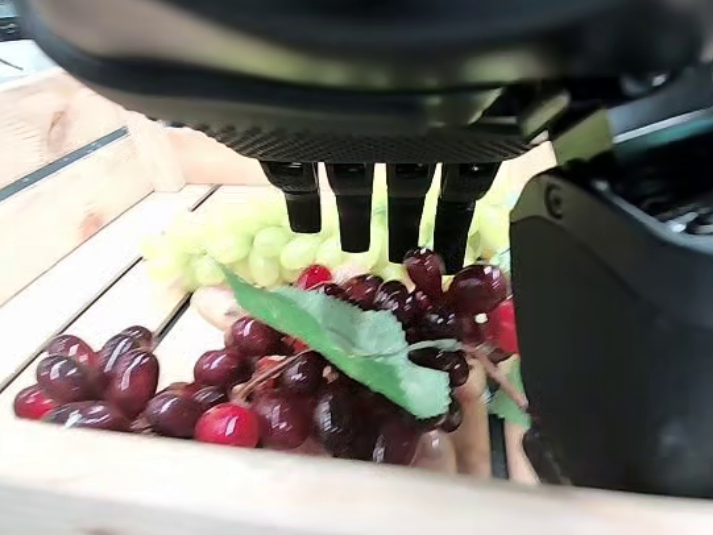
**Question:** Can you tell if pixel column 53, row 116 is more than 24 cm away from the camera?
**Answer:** yes

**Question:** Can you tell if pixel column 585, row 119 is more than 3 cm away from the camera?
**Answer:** yes

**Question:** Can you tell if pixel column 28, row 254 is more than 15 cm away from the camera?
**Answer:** yes

